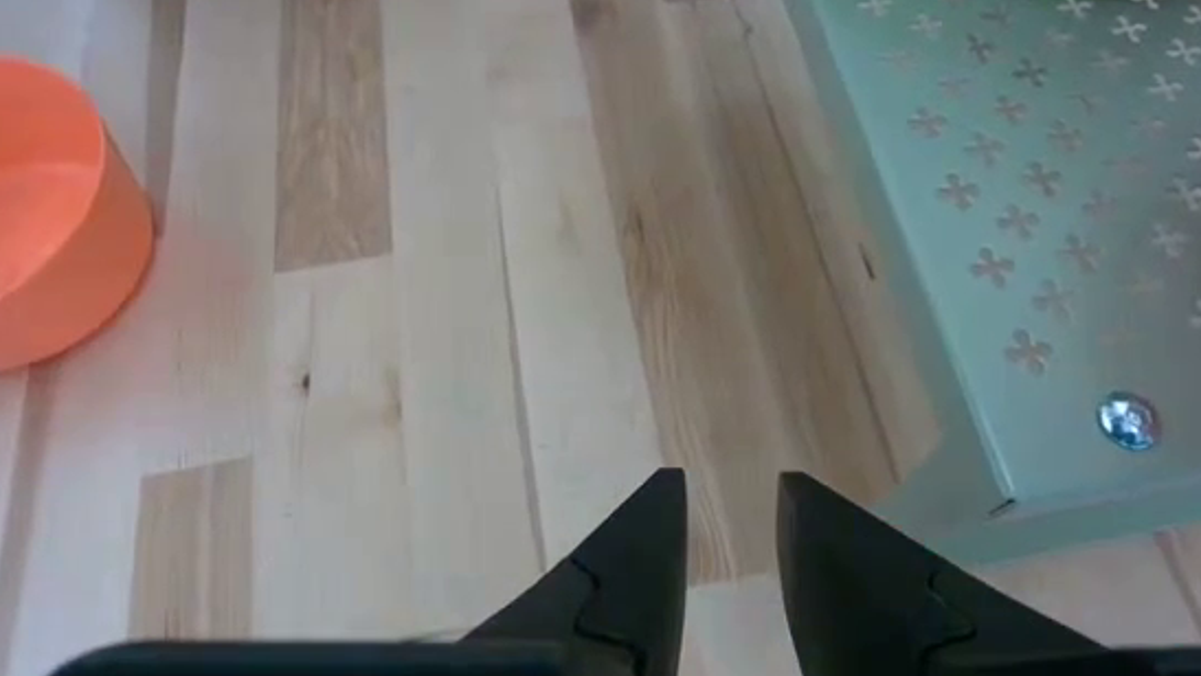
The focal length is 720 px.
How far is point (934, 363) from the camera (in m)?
0.12
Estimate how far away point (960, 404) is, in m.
0.11
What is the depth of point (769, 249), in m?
0.28
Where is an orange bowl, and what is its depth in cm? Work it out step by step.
Location: (53, 205)
Edge pixels: (55, 73), (55, 352)
Size in pixels = 352 - 73 = 279 px
Real size ≈ 9.9 cm
Distance from the camera = focal length · real size / size in pixels = 720 · 9.9 / 279 = 25.5 cm
